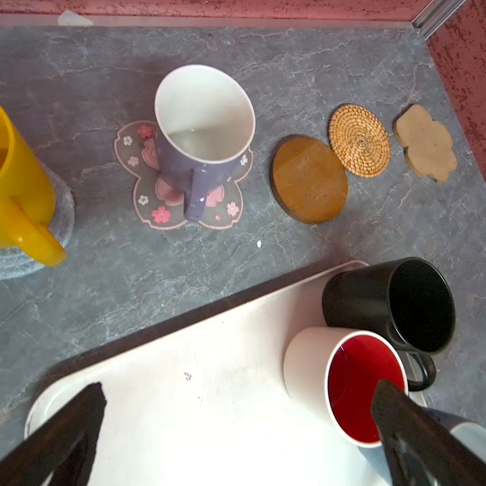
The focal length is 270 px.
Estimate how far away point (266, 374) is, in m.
0.287
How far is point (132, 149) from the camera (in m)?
0.295
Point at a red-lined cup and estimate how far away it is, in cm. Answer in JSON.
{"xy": [339, 382], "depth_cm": 29.7}
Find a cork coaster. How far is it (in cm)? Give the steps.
Pixel: (359, 134)
Opposite edges: (338, 108), (380, 173)
Span in the image = √((380 - 338)² + (173 - 108)²) = 77 px
True span ≈ 10.7 cm
Depth = focal length · true span / span in the image = 270 · 10.7 / 77 = 37.5 cm
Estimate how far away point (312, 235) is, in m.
0.345
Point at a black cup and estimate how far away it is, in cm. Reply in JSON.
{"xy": [375, 289], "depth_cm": 25.2}
